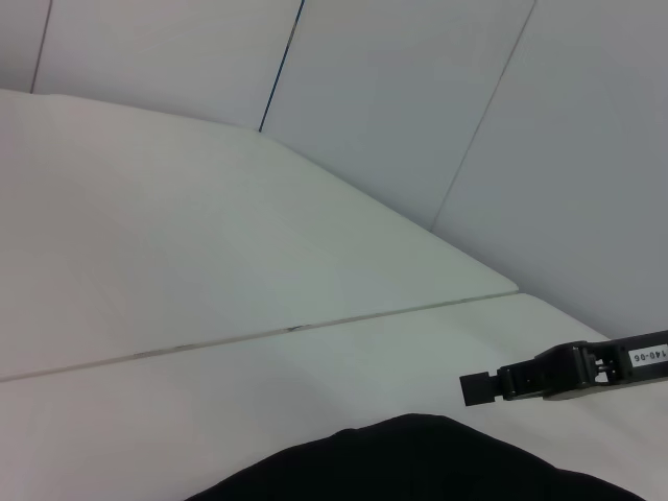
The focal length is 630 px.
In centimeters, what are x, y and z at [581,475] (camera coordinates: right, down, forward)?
(17.3, 15.0, 43.5)

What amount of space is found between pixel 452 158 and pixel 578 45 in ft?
0.713

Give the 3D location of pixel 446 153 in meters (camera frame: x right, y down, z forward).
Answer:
(0.175, -0.147, 0.935)

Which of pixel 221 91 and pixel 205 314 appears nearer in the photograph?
pixel 205 314

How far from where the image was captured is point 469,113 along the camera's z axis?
0.912m

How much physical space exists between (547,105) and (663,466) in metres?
0.489

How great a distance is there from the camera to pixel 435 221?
955mm

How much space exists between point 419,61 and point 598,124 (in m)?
0.279

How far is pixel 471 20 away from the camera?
90.1 centimetres

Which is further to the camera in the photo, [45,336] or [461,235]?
[461,235]

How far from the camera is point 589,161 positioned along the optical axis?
32.24 inches

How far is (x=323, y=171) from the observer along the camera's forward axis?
103.4 centimetres

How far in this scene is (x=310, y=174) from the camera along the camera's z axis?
3.249 ft

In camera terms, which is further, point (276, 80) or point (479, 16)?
point (276, 80)

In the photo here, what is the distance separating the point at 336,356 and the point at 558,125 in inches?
20.49

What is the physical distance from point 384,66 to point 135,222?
553 millimetres

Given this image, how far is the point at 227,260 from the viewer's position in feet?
1.895

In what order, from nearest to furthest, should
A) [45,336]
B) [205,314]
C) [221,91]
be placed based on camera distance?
[45,336] < [205,314] < [221,91]

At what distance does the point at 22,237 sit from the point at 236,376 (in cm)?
20.0

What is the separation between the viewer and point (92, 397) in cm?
34.5

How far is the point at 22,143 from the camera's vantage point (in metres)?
0.655

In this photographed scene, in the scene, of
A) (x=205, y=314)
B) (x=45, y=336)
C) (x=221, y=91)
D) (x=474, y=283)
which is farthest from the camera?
(x=221, y=91)

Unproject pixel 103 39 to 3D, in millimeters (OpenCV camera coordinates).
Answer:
(-306, -295, 882)
